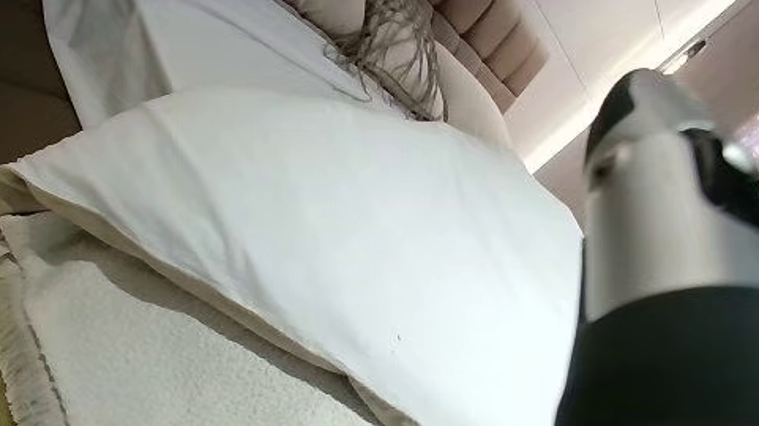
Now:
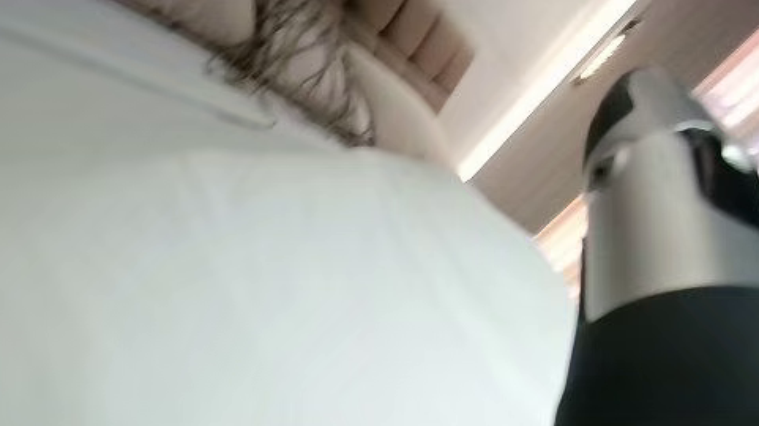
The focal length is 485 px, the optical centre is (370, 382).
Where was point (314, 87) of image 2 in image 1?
[404, 73]
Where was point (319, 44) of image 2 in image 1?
[412, 39]
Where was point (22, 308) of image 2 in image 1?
[256, 165]
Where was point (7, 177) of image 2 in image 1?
[240, 97]
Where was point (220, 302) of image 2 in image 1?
[350, 187]
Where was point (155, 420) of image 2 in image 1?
[320, 233]
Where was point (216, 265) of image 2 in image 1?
[349, 167]
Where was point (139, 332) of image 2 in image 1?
[311, 190]
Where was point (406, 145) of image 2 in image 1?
[474, 131]
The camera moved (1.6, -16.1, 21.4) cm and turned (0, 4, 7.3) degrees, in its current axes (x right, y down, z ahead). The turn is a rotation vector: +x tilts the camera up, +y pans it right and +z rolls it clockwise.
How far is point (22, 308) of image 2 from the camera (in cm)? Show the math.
In image 1: (256, 165)
Lens distortion: small
Without the rotation = (256, 165) rotated by (0, -4, -7.3) degrees = (192, 179)
Shift in x = 192 − 22 = 170 px
Pixels from centre = 192 − 370 = -178 px
Depth = (focal length × move right − pixels from centre × move ahead) ÷ shift = (485 × 1.6 − (-178) × 21.4) ÷ 170 = (776 − (-3809.2)) ÷ 170 = 4585.2 ÷ 170 = 27.0 cm
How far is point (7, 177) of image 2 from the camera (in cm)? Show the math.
In image 1: (240, 97)
Lens distortion: small
Without the rotation = (240, 97) rotated by (0, -4, -7.3) degrees = (167, 112)
Shift in x = 167 − 7 = 160 px
Pixels from centre = 167 − 370 = -203 px
Depth = (focal length × move right − pixels from centre × move ahead) ÷ shift = (485 × 1.6 − (-203) × 21.4) ÷ 160 = (776 − (-4344.2)) ÷ 160 = 5120.2 ÷ 160 = 32.0 cm
